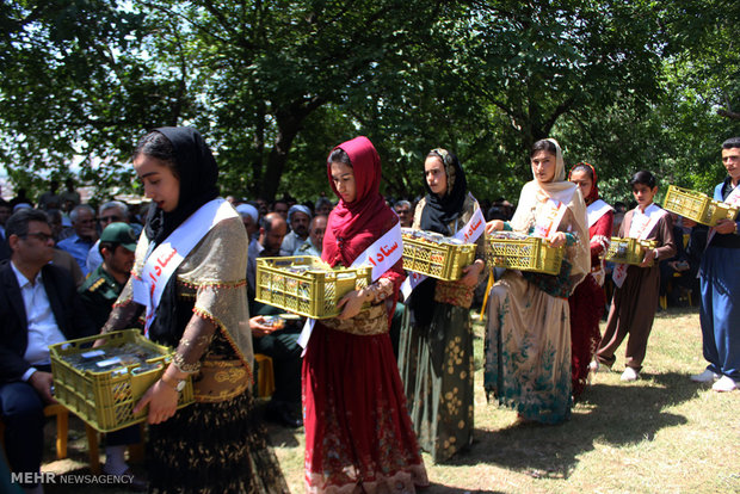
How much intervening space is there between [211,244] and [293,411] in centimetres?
309

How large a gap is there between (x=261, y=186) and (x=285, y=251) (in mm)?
7294

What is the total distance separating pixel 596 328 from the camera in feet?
18.3

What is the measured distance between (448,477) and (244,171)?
11.5 metres

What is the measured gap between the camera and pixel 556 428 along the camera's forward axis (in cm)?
466

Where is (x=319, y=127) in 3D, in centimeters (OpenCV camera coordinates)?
(-135, -320, 1489)

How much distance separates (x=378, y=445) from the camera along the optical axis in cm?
338

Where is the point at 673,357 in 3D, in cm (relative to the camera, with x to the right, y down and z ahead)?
(370, 134, 679)

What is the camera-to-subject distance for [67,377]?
7.49 feet

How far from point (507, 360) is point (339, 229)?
209cm

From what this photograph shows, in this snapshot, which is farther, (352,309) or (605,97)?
(605,97)

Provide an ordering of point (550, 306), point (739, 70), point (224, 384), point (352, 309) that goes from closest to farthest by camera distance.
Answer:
1. point (224, 384)
2. point (352, 309)
3. point (550, 306)
4. point (739, 70)

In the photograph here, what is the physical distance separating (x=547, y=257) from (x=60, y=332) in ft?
11.7

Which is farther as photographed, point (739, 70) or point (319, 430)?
point (739, 70)

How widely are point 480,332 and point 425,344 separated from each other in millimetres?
4130

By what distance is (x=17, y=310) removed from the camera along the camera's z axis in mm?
3652

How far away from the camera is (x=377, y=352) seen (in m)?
3.43

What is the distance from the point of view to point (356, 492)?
337cm

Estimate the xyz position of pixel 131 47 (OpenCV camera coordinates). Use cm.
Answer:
(-359, -301, 840)

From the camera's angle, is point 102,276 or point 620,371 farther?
point 620,371

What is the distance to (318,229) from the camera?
5.42 meters

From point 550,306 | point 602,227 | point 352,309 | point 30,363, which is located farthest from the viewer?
point 602,227

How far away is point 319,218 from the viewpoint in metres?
5.46
